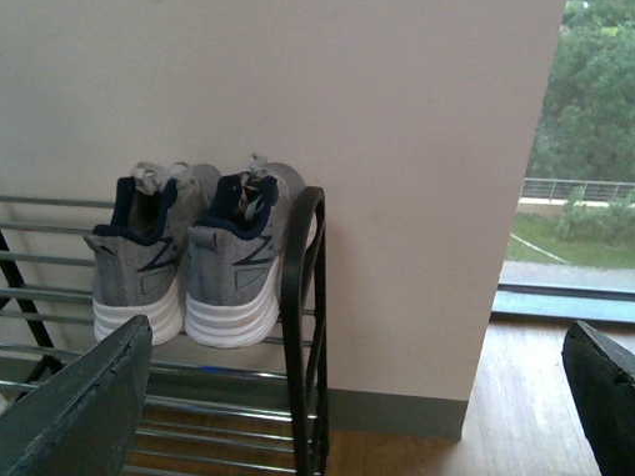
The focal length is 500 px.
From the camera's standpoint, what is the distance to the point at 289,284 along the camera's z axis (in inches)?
15.80

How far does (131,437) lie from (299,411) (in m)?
0.396

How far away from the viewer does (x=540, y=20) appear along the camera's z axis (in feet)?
1.559

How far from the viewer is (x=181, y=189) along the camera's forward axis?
507 millimetres

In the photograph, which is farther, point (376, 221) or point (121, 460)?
point (376, 221)

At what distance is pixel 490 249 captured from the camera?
634mm

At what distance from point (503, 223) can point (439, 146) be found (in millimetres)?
134

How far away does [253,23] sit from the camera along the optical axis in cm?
50.8

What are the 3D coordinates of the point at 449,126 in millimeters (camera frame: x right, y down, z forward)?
(146, -124, 547)

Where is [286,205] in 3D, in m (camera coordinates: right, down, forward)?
(-0.029, -0.031, 0.472)

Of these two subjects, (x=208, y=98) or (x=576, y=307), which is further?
(x=576, y=307)

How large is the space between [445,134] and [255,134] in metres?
0.215

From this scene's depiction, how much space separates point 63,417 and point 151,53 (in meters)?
0.542

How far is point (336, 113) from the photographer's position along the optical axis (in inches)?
21.66

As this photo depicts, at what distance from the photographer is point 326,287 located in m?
0.689

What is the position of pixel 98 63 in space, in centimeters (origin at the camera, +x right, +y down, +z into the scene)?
(-24.9, -19.9, 55.5)

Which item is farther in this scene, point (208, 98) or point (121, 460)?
point (208, 98)

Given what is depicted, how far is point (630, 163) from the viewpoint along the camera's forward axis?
999 millimetres

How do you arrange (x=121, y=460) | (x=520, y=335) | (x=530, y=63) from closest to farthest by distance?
1. (x=121, y=460)
2. (x=530, y=63)
3. (x=520, y=335)

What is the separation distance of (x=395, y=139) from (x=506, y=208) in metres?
0.164

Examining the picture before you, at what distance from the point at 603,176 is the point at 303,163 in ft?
2.479

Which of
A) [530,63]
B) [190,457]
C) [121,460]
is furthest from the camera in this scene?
[190,457]

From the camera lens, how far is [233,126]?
1.870 feet
